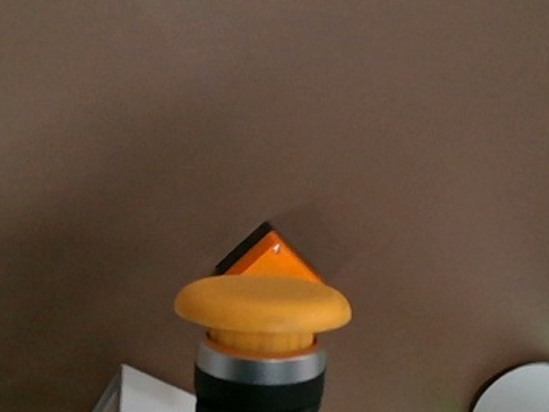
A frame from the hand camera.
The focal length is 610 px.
The tiny button near [262, 311]: more than 20 centimetres from the lens or not? Yes or no? No.
How far away does point [14, 5] sit from the point where this was shot? Looks like 51.2 centimetres.
Find out if point [453, 68] is farther than 20 centimetres from the camera
Yes or no? Yes.
is the camera less than 30 centimetres away from point [13, 134]
Yes or no? No.
Let me know whether point [224, 250] is farther from the camera than 30 centimetres. Yes or no? Yes.
Could you estimate how far point [125, 10] is from the camera? Point [125, 10] sits about 52.6 centimetres away.
Judge whether point [82, 76] lies more than 130 centimetres away from the camera. Yes or no? No.
